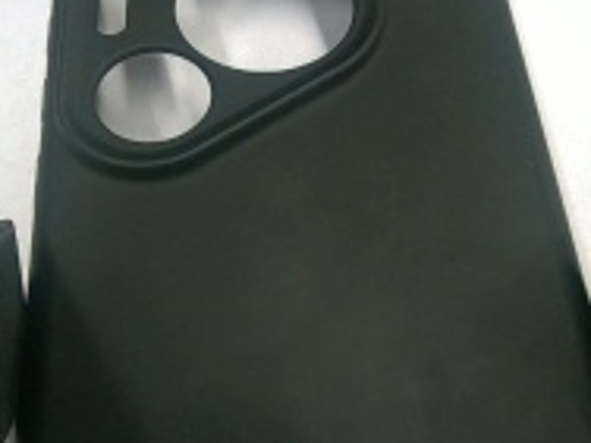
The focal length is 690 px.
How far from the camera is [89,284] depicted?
0.083 m

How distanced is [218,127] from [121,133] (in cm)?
2.6

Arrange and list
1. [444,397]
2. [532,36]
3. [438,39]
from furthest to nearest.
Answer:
1. [532,36]
2. [438,39]
3. [444,397]

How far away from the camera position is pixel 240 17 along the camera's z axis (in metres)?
0.125

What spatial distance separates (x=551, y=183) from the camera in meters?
0.094

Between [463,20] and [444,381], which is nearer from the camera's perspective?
[444,381]

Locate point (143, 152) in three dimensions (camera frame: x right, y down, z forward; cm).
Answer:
(-2.0, -0.9, 9.1)

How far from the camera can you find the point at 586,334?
0.276 ft

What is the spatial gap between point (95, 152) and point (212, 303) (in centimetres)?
2.7

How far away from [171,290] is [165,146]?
0.067 ft

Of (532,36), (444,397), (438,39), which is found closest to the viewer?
(444,397)

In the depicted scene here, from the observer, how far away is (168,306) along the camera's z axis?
8.2 centimetres

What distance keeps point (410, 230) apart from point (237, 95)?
0.030 m

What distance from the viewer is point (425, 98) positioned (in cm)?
9.8

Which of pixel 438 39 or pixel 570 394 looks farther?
pixel 438 39

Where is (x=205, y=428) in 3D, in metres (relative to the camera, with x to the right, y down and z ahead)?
(-0.010, 0.024, 0.076)

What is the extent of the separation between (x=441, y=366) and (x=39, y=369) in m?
0.047

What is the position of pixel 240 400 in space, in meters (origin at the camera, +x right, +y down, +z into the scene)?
(-0.006, 0.021, 0.077)

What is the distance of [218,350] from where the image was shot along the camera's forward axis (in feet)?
0.262

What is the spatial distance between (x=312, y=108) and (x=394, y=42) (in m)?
0.017

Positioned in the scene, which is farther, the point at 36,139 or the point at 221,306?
the point at 36,139

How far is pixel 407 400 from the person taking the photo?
7.8cm

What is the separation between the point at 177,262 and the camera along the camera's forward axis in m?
0.085
